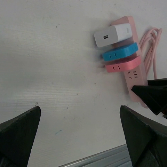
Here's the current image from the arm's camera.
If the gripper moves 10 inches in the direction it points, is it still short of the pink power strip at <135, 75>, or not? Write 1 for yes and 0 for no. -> 0
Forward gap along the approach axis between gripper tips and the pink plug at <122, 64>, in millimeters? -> I'd say 130 millimeters.
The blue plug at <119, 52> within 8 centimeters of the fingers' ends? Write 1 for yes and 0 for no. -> 0
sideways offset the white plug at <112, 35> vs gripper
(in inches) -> About 2.2 inches to the right.
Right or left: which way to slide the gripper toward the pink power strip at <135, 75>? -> Right, as far as I can tell.
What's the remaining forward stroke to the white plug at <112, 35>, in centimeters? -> 15.9 centimeters along the approach axis.
